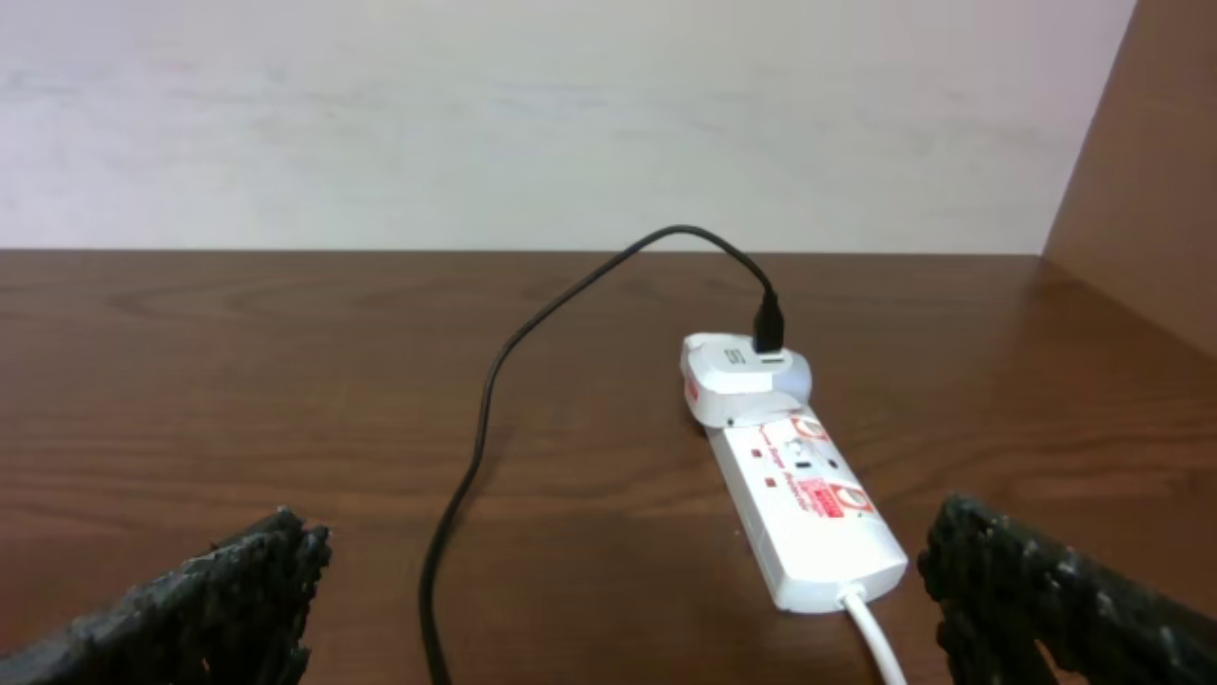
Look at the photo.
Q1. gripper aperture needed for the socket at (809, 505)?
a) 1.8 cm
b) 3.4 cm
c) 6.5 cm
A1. c

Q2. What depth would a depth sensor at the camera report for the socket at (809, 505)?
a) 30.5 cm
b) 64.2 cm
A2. a

